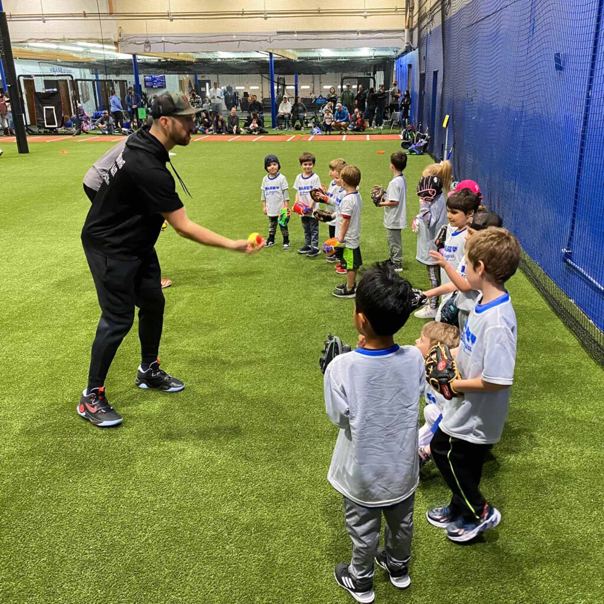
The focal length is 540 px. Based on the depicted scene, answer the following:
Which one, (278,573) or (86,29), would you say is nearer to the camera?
(278,573)

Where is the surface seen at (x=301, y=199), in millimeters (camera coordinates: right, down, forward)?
(-12, -1409, 7398)

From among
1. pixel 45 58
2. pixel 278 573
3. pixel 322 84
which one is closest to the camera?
pixel 278 573

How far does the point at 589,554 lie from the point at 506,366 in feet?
3.92

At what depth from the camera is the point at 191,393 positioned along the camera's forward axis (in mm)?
4312

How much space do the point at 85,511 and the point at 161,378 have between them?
54.8 inches

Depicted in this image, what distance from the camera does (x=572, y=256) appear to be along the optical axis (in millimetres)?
5809

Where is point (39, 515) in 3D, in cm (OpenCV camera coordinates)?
(-148, 121, 306)

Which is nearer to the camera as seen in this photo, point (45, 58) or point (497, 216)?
point (497, 216)

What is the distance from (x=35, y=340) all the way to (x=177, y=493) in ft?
9.31

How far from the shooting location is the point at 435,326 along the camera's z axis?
3197 mm

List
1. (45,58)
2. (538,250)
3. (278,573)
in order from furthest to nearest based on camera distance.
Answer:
(45,58) > (538,250) > (278,573)

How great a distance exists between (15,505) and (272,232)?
5.68 metres

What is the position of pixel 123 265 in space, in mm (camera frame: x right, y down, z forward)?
(-1180, -240, 3574)

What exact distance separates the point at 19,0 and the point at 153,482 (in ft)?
122

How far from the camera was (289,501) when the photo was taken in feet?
10.3

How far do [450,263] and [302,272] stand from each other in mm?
3196

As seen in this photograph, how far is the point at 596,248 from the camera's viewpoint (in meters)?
5.22

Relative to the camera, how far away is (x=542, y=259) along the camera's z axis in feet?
22.5

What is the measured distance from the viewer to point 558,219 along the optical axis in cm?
621

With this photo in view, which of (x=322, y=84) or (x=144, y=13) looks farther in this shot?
(x=322, y=84)

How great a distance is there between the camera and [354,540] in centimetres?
237

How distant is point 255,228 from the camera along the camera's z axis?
9.23 m
